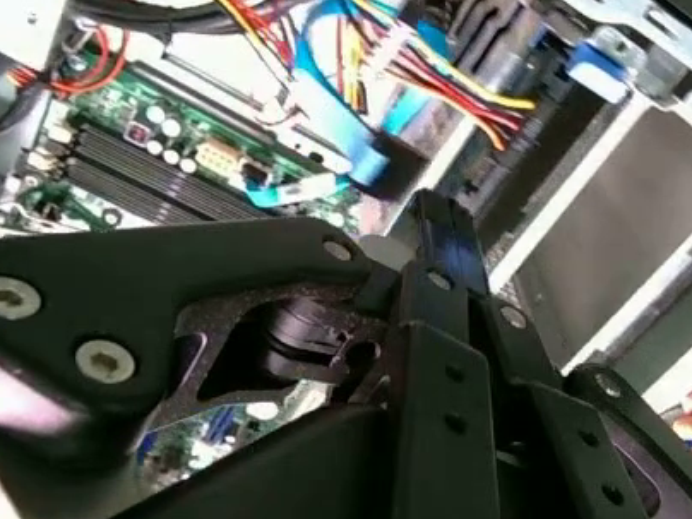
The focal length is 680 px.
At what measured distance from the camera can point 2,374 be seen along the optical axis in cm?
6.7

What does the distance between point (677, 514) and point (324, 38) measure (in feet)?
0.913

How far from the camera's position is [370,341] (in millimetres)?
118

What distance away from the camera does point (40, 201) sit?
375 mm

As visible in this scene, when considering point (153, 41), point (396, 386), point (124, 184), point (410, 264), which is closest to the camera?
point (396, 386)

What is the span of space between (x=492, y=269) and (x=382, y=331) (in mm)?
120

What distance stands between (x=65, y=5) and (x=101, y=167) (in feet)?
0.600

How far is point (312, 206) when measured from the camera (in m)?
0.372

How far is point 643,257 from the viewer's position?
25.8cm

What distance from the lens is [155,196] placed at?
367mm

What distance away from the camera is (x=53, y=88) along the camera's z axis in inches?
12.28

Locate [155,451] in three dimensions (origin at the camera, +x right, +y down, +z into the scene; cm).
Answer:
(-13.0, 13.1, 46.5)

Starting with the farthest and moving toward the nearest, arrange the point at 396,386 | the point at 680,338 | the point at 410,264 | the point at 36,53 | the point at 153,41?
the point at 153,41 → the point at 680,338 → the point at 36,53 → the point at 410,264 → the point at 396,386

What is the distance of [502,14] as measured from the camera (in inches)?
9.46

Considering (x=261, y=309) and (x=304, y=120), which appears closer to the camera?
(x=261, y=309)

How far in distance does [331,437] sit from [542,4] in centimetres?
17.6

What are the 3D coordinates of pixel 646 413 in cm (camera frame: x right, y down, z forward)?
(5.3, 2.7, 11.6)

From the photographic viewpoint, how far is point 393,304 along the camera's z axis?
0.122 meters

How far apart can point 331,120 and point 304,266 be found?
0.196 ft

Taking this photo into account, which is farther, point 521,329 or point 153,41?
point 153,41

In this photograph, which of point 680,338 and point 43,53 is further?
point 680,338

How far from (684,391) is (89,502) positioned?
0.470 m

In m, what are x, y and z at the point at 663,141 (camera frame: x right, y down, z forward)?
(0.135, -0.050, 0.281)
